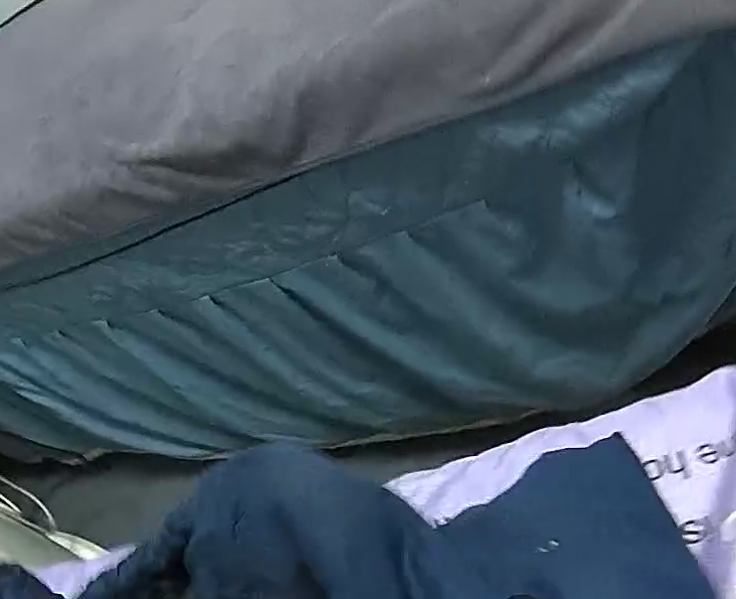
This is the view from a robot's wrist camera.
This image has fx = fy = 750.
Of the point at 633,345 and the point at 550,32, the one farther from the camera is the point at 633,345.
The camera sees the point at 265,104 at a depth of 60.5 centimetres.
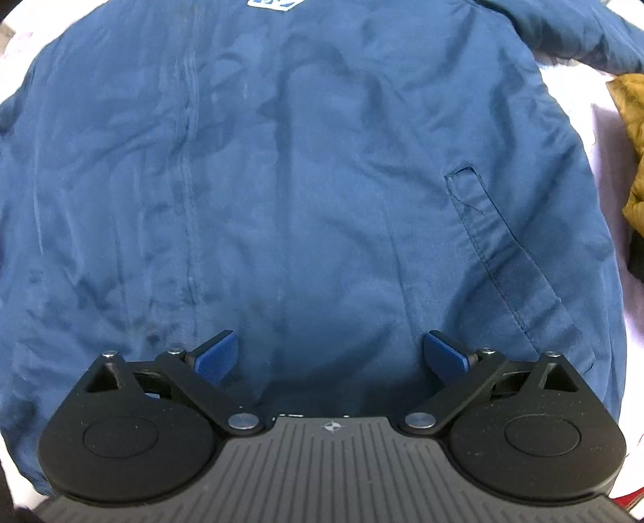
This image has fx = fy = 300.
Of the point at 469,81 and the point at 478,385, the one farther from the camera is the point at 469,81.
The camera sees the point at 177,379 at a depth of 7.1 centimetres.
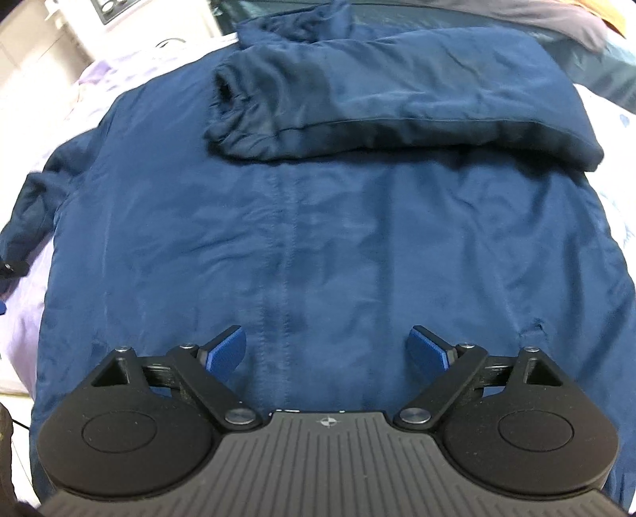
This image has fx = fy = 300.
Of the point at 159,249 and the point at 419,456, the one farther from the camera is the point at 159,249.
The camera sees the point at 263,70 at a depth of 21.1 centimetres.
